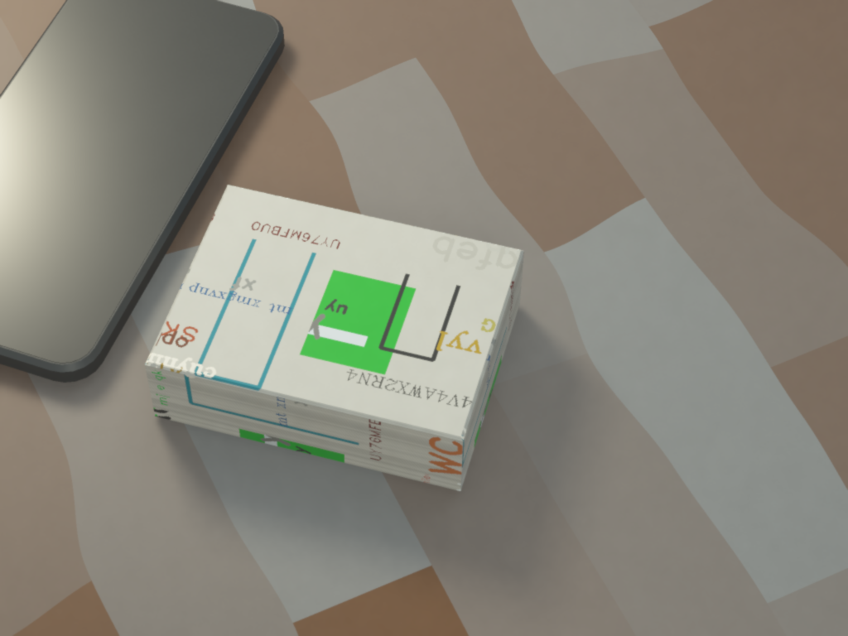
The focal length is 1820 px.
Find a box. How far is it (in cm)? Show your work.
Position in the image: (338, 336)
Opposite edges: (177, 293), (497, 372)
Apparent size = √((497 − 177)² + (372 − 293)²) = 330 px
Real size ≈ 9.0 cm
Distance = focal length × real size / apparent size = 1820 × 9.0 / 330 = 49.6 cm
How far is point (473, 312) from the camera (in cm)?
49.4
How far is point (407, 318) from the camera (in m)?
0.49
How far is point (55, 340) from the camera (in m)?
0.51
